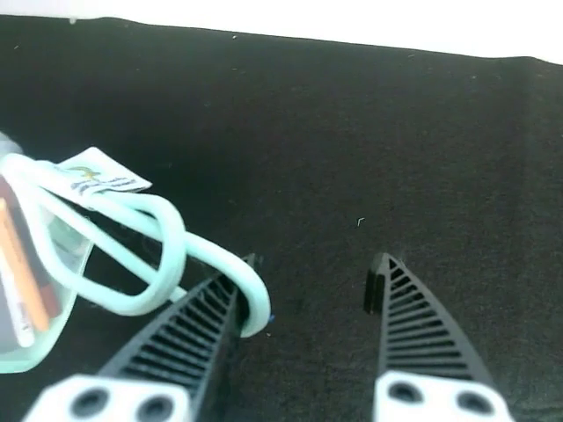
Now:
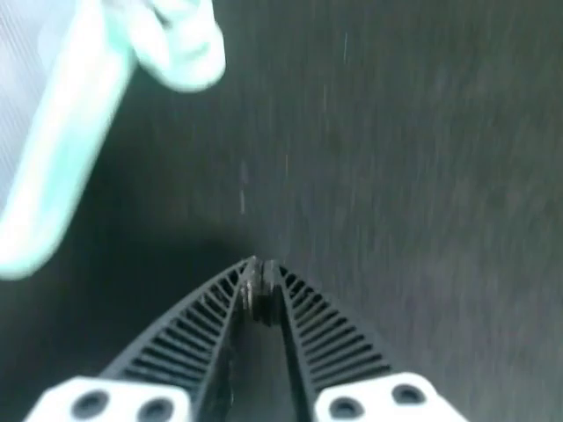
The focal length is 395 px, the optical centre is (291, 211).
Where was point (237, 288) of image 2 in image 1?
on the gripper
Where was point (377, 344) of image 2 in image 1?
on the gripper
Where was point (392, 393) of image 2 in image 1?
on the gripper
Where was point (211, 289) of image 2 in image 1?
on the gripper
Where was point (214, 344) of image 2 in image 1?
on the gripper
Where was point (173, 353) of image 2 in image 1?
on the gripper
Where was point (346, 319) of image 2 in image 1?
on the gripper
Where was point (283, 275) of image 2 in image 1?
on the gripper
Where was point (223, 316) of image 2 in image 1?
on the gripper
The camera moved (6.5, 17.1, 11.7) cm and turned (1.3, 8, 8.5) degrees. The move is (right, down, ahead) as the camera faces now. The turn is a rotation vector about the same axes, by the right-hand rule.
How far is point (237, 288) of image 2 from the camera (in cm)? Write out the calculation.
Same point in image 1: it moves with the camera, so can't triangulate
Depth ~ 11.9 cm
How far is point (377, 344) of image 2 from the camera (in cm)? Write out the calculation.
Same point in image 1: it moves with the camera, so can't triangulate
Depth ~ 9.2 cm
